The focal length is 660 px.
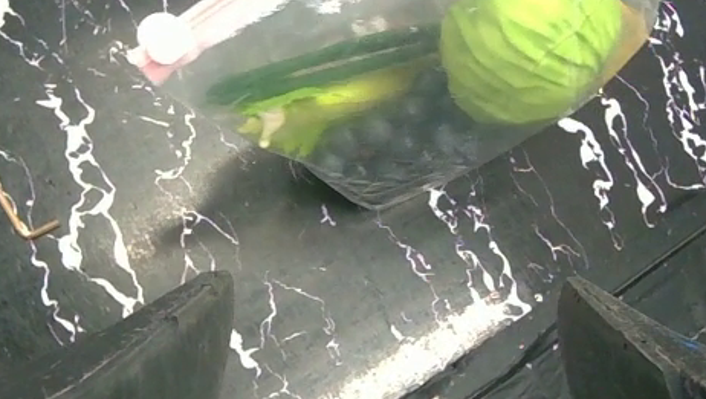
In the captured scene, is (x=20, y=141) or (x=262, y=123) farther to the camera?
(x=20, y=141)

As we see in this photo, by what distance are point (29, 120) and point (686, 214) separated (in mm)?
497

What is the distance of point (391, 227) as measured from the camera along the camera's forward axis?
0.47 meters

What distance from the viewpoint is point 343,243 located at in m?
0.45

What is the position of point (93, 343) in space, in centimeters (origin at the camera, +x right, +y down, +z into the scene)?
(-3.9, 2.2, 10.3)

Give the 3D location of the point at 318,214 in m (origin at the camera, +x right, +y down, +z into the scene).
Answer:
(-0.022, 0.011, 0.454)

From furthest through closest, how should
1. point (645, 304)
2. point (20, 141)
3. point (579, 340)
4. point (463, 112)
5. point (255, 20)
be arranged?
point (645, 304), point (20, 141), point (463, 112), point (255, 20), point (579, 340)

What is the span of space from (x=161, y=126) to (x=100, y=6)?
89 mm

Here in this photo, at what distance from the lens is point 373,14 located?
28.1 cm

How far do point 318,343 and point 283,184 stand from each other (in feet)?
0.36

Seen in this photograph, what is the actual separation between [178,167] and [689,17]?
0.47 meters

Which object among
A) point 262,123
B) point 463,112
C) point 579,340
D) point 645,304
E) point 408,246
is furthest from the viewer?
point 645,304

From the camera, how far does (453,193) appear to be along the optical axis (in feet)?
1.59

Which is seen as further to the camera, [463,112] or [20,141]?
[20,141]

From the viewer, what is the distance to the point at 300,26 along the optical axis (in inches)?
10.54

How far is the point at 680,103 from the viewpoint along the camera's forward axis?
0.56 meters

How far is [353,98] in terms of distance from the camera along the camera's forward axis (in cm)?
31.6

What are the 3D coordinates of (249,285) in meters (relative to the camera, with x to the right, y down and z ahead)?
(-0.065, 0.055, 0.433)

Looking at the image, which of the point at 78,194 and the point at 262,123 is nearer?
the point at 262,123

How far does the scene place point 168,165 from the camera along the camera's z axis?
43.6 cm

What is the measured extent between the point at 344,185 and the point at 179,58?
166mm

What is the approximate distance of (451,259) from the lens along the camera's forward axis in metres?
0.47

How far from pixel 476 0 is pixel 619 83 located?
302mm
